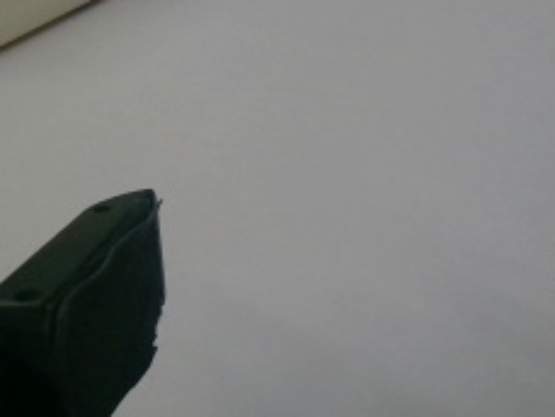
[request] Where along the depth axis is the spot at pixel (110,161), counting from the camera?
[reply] About 0.259 m.
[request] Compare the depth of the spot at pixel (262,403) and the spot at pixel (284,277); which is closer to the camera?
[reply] The spot at pixel (262,403).
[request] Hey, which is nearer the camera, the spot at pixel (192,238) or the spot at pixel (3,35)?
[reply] The spot at pixel (192,238).
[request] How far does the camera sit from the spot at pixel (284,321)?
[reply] About 0.176 m.
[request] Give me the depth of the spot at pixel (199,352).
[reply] About 0.173 m.
